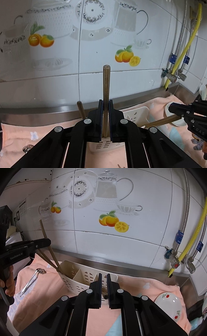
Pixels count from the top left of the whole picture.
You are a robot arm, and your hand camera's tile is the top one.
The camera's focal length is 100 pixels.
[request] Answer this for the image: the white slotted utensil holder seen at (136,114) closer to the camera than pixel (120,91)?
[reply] Yes.
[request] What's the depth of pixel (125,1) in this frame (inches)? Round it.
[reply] 7 inches.
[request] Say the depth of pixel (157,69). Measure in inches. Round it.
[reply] 14 inches.
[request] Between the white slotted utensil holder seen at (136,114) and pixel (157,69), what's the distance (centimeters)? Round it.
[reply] 22 centimeters.
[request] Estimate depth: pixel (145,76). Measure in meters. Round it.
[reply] 0.35 meters.
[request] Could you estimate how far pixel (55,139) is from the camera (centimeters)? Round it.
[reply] 5 centimeters.
